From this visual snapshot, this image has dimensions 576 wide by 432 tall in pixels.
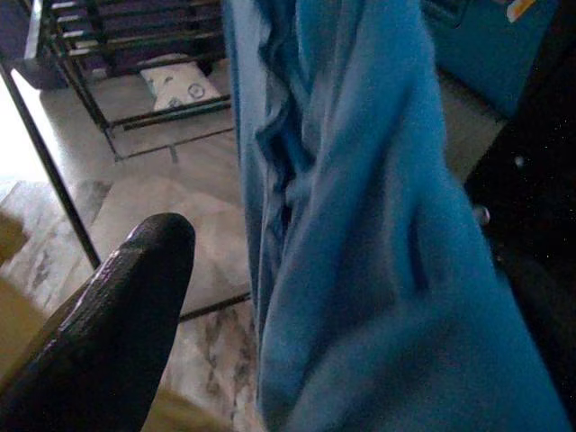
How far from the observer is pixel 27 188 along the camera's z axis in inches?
40.38

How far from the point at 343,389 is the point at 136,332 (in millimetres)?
40

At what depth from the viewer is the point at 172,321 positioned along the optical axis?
0.09m

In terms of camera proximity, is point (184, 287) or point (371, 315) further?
point (184, 287)

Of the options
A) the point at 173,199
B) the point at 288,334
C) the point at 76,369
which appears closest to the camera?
the point at 76,369

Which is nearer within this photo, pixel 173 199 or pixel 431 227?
pixel 431 227

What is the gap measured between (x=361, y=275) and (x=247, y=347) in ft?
2.46

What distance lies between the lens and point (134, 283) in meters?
0.07

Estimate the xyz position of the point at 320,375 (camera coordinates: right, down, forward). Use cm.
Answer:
(0.6, 3.2, 7.3)

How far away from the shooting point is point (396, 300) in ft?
0.20

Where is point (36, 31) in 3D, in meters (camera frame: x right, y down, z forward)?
(-0.409, -0.293, 0.575)

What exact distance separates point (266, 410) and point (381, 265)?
4.3 cm

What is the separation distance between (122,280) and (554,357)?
7.8 centimetres

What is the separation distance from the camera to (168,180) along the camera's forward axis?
1055mm

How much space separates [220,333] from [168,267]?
74.7 cm

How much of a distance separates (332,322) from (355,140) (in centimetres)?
3.6

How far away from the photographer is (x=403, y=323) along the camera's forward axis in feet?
0.20

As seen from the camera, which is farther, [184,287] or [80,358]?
[184,287]

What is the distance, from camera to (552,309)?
0.07 metres

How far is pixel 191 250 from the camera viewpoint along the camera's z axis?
0.10 metres

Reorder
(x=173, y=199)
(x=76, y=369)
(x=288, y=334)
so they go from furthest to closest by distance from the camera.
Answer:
(x=173, y=199)
(x=288, y=334)
(x=76, y=369)

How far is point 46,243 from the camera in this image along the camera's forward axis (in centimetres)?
90.7

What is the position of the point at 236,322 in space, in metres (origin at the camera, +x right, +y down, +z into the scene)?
(-0.124, 0.234, 0.793)
